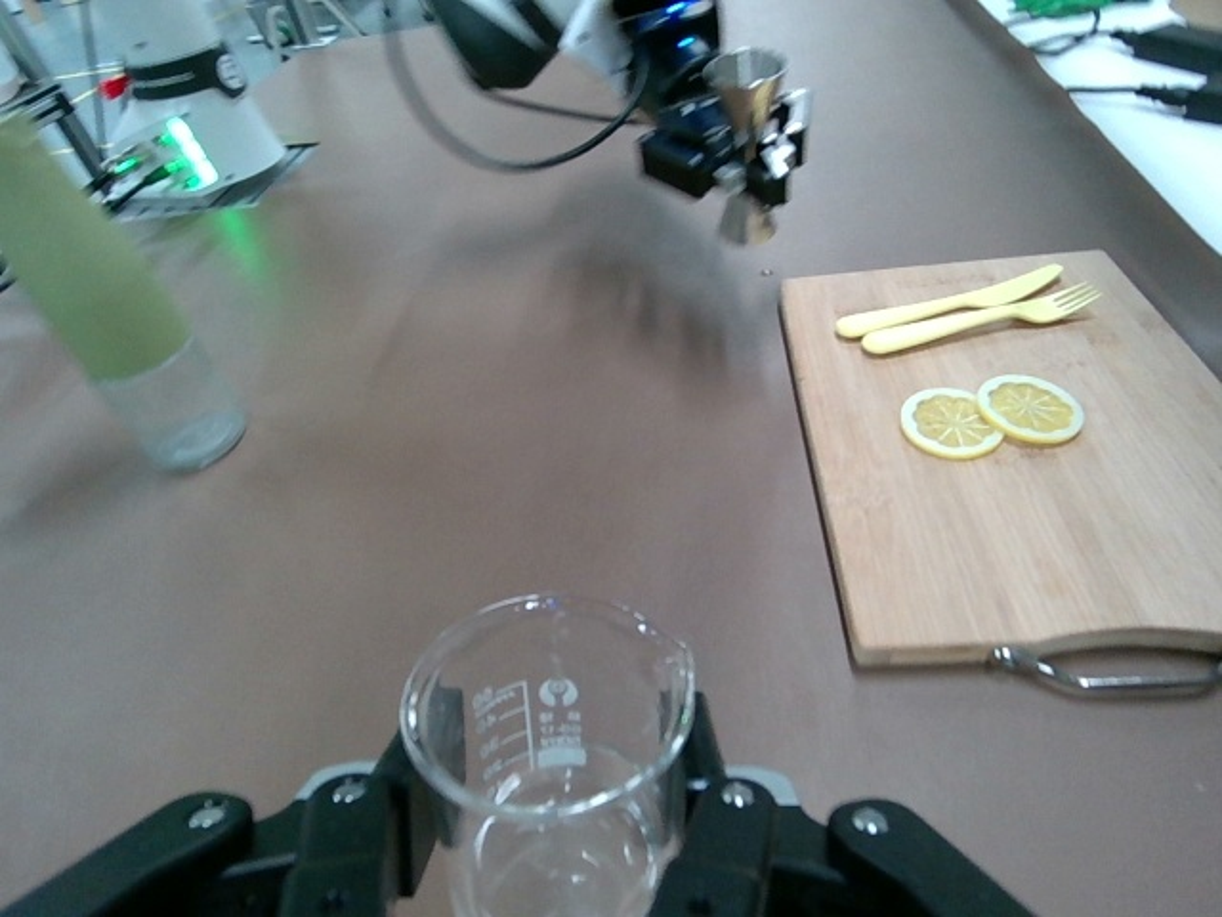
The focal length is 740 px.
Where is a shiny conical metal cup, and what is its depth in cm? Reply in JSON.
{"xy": [745, 77], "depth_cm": 44.1}
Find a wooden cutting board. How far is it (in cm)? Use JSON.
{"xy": [1083, 543], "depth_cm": 36.5}
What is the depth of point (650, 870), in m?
0.145
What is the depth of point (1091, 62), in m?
0.847
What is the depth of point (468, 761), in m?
0.160
